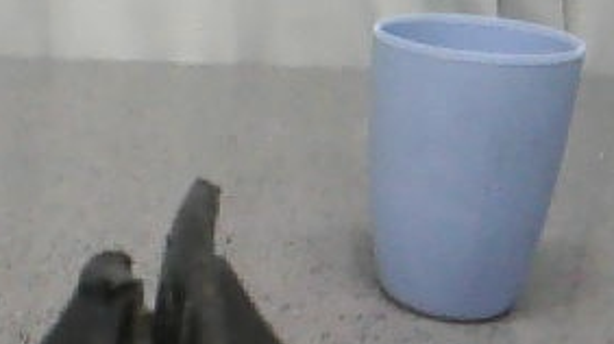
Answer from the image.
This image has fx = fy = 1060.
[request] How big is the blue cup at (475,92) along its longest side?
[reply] Estimated 124 mm.
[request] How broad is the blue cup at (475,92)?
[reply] I'd say 68 mm.
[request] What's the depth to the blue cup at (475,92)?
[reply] Its depth is about 380 mm.
